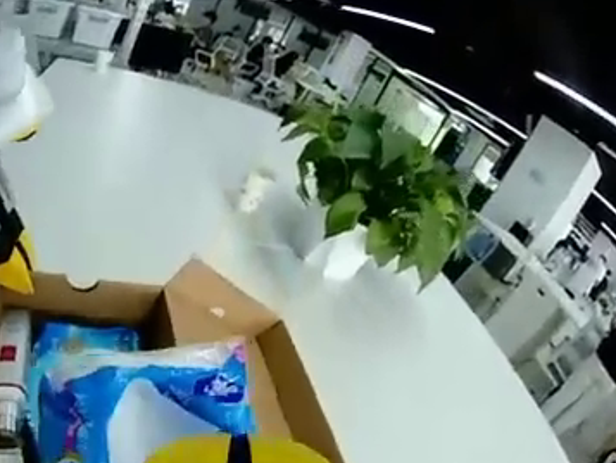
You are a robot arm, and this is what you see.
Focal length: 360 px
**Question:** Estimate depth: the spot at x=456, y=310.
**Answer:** 0.911 metres

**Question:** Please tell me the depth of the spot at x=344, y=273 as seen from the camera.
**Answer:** 0.683 metres

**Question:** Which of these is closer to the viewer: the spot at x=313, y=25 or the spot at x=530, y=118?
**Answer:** the spot at x=530, y=118

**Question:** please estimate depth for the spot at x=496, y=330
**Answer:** 2.841 metres

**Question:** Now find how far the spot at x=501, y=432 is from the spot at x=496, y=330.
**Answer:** 2.664 metres

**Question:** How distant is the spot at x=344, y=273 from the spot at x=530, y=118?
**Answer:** 6.050 metres

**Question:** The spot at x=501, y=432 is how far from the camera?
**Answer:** 0.559 metres

